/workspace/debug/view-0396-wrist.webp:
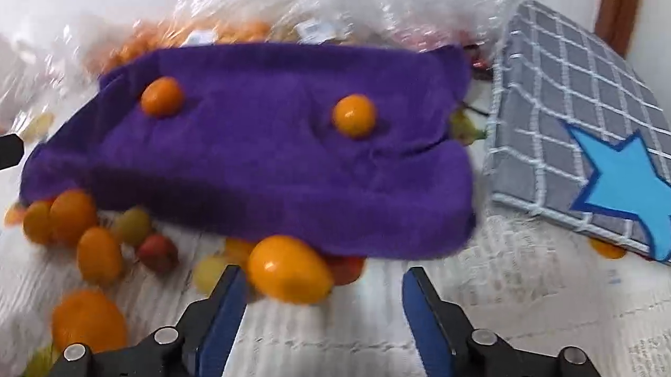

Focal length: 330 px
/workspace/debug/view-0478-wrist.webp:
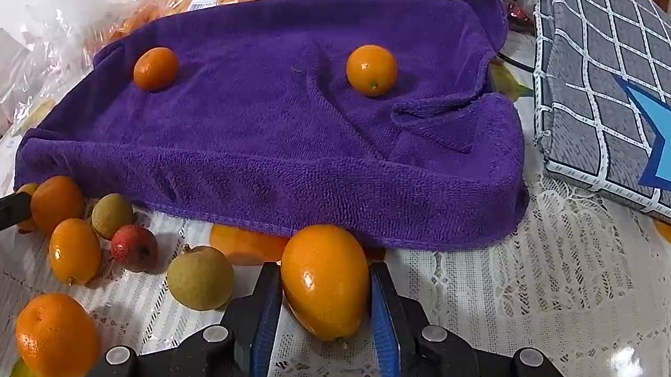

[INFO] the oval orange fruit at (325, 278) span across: 3 centimeters
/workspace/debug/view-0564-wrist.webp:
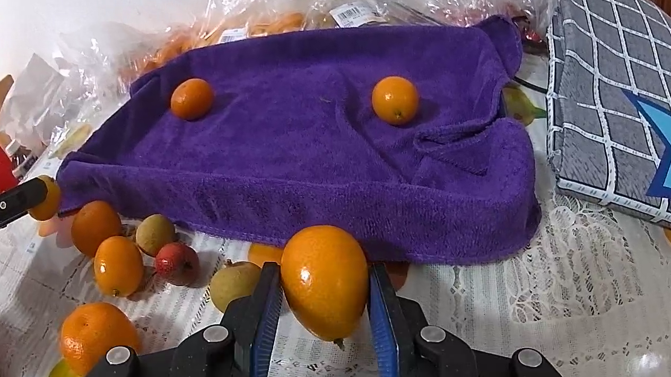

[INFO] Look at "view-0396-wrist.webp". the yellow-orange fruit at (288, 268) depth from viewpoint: 15 centimeters
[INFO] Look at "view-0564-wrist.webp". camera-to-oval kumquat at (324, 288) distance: 10 centimeters
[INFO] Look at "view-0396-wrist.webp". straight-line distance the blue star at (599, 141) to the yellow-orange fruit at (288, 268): 28 centimeters
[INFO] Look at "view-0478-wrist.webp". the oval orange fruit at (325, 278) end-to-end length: 4 centimeters
